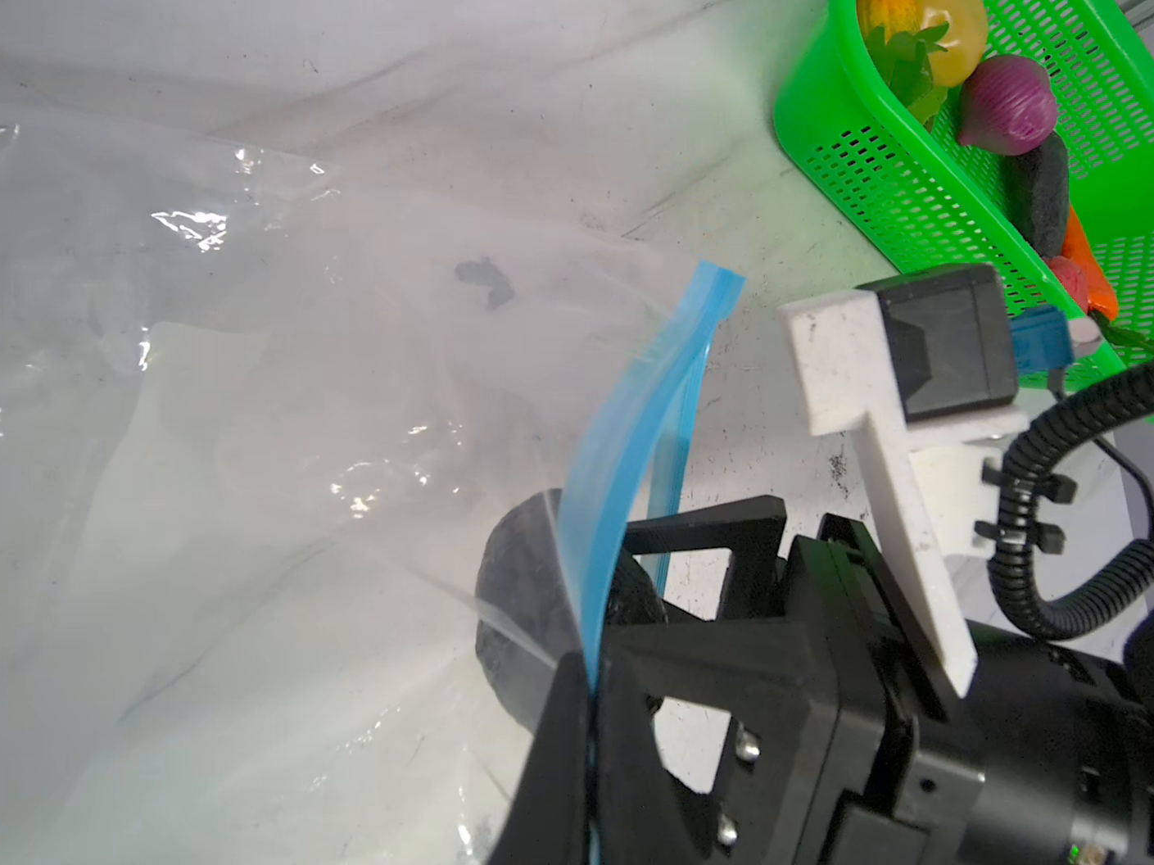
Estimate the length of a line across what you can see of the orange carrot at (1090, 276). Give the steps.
Real size ≈ 8.3 cm
Opposite edges: (1067, 229), (1112, 321)
Size in pixels = sqrt((1112 - 1067)^2 + (321 - 229)^2) = 102 px
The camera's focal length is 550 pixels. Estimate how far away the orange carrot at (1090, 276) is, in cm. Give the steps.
Distance = focal length * real size / size in pixels = 550 * 8.3 / 102 = 44.8 cm
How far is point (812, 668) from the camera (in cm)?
11.5
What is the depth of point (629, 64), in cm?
34.6
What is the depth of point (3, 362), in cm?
20.7
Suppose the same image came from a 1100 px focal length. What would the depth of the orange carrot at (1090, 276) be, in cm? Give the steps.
Distance = focal length * real size / size in pixels = 1100 * 8.3 / 102 = 89.5 cm
